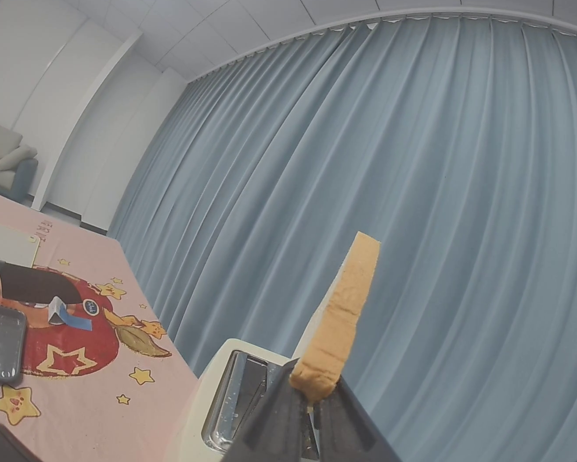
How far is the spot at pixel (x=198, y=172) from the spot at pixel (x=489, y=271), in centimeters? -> about 189 centimeters
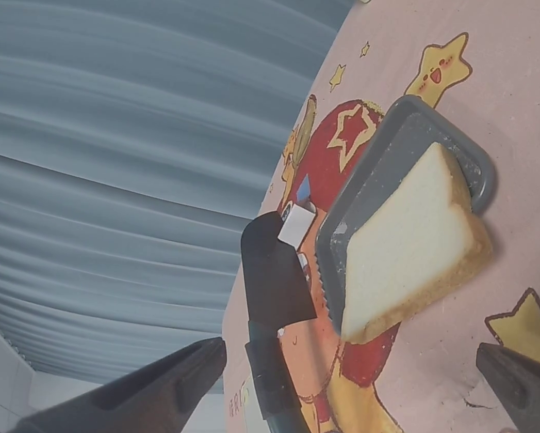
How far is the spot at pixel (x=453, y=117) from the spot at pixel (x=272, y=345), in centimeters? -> about 21 centimeters
